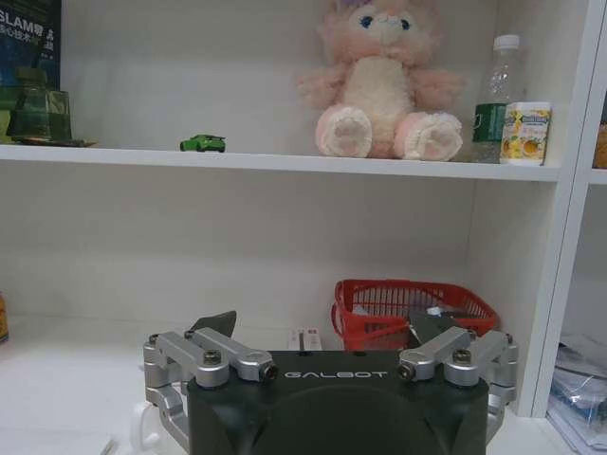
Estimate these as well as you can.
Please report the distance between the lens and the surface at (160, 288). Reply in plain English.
75.4 cm.
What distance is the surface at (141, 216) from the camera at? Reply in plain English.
Around 72.7 cm.
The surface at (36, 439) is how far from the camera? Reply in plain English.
Roughly 43.3 cm.
